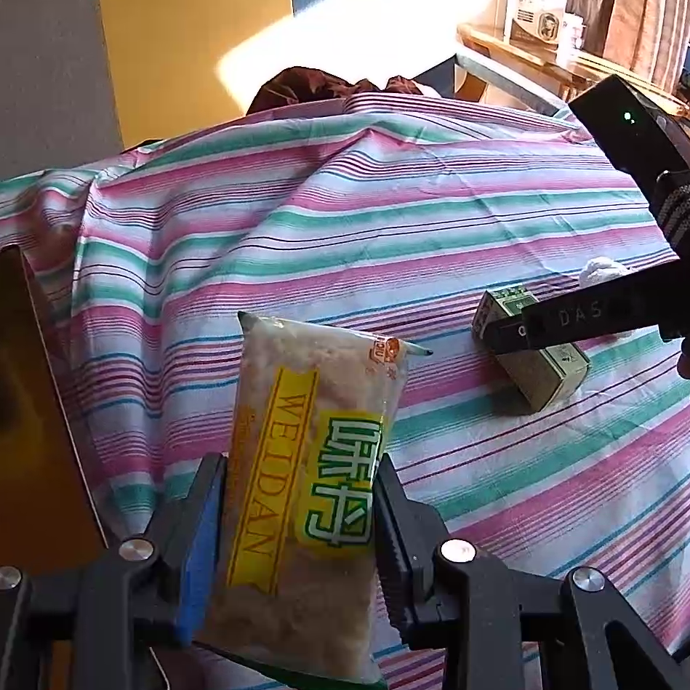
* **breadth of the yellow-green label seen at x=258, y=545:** 0.4 in
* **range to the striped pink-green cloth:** 13.5 in
